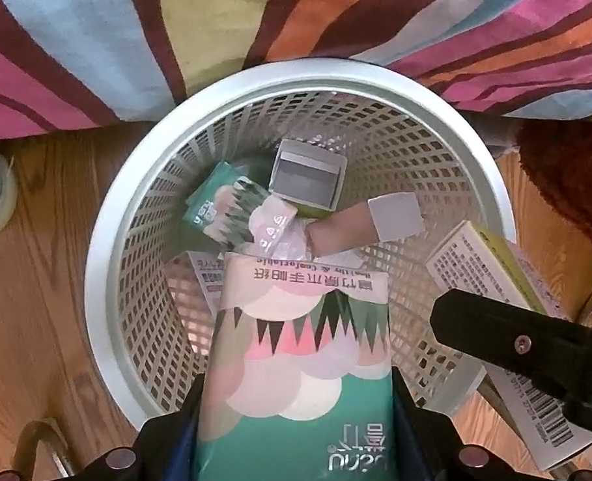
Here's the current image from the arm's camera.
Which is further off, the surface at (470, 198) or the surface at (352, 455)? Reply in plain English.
I'd go with the surface at (470, 198).

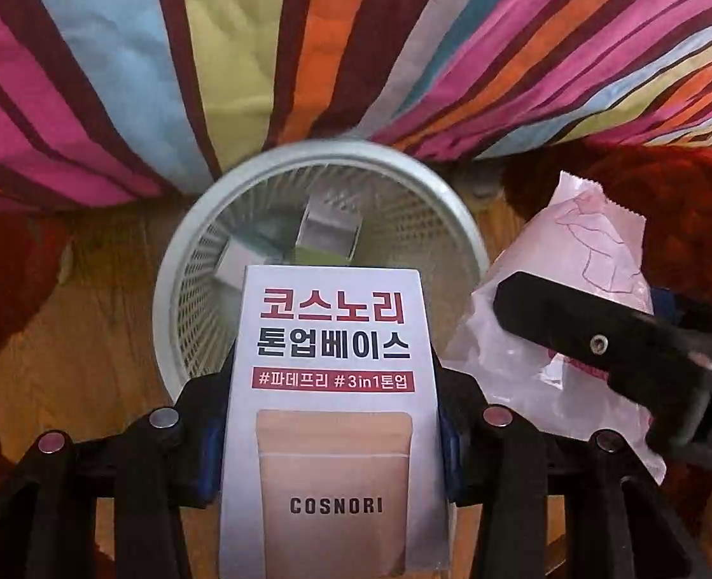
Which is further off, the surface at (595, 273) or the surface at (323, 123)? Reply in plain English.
I'd go with the surface at (323, 123).

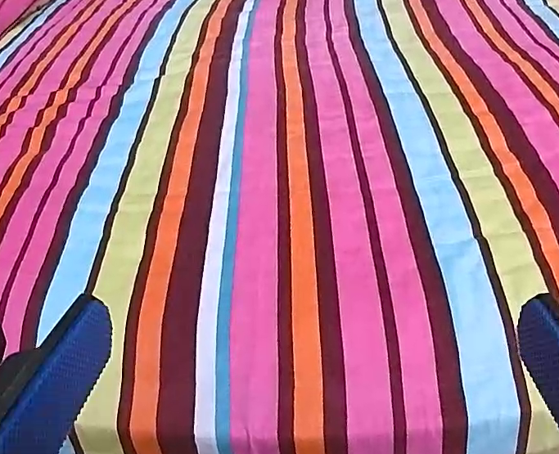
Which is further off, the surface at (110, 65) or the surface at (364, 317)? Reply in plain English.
I'd go with the surface at (110, 65).

